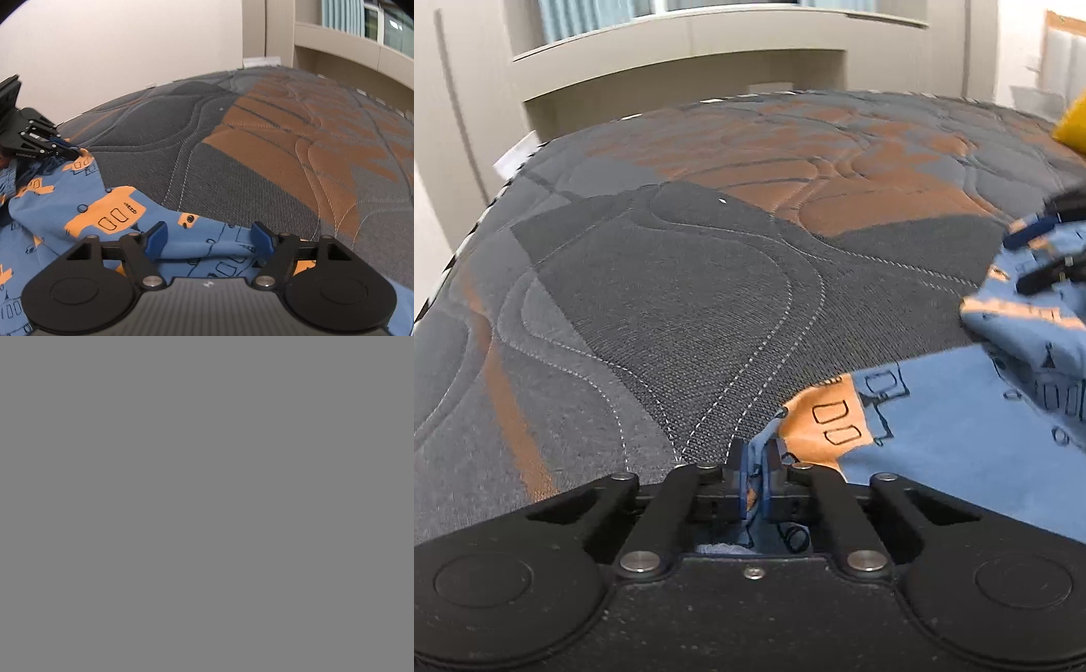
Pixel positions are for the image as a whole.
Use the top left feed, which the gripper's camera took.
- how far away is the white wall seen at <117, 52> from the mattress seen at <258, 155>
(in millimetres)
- 1236 mm
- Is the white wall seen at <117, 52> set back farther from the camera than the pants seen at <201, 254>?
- yes
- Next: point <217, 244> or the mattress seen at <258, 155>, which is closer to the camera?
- point <217, 244>
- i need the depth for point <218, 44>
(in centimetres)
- 131.9 cm
